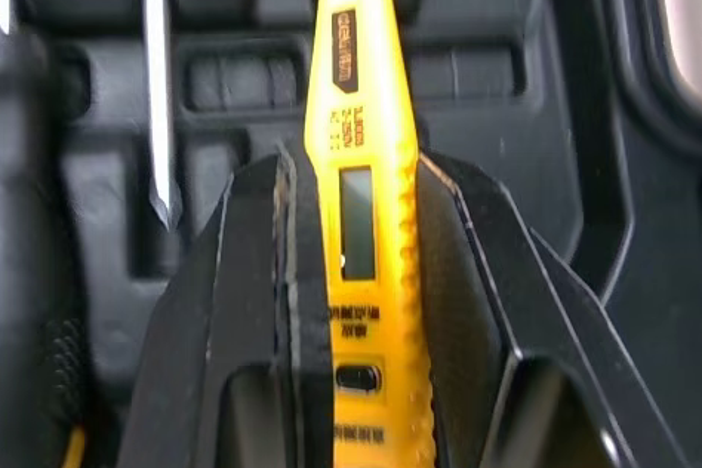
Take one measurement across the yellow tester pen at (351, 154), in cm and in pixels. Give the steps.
Physical size ≈ 1.8 cm
Endpoints: (309, 158), (419, 150)
Size in pixels = √((419 - 309)² + (158 - 150)²) = 110 px
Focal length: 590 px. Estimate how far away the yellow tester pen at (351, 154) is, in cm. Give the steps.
Distance from the camera = focal length · physical size / size in pixels = 590 · 1.8 / 110 = 9.7 cm
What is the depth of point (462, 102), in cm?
12.6
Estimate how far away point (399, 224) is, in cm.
8.9
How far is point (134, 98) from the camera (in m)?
0.117
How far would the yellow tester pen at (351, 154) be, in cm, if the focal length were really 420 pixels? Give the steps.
Distance from the camera = focal length · physical size / size in pixels = 420 · 1.8 / 110 = 6.9 cm
